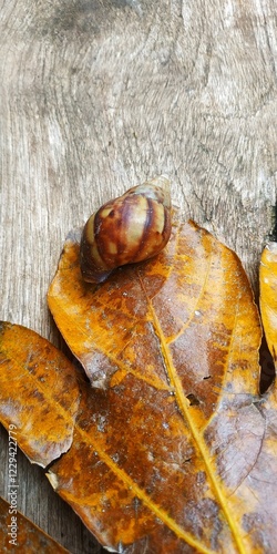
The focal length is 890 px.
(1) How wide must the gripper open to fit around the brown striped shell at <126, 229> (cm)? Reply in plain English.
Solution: Looks like 2.5 centimeters.
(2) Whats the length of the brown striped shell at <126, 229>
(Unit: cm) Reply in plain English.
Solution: It measures roughly 4.3 centimeters.
